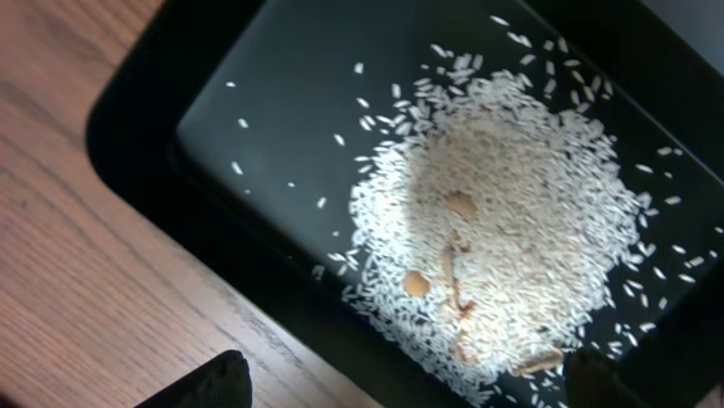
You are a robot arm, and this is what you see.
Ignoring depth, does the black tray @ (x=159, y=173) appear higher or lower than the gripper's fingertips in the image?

higher

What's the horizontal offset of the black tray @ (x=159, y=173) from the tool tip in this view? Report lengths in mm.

left 118

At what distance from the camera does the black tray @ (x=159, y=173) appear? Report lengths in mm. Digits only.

196

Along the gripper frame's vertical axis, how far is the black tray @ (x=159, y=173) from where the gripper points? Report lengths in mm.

up 9

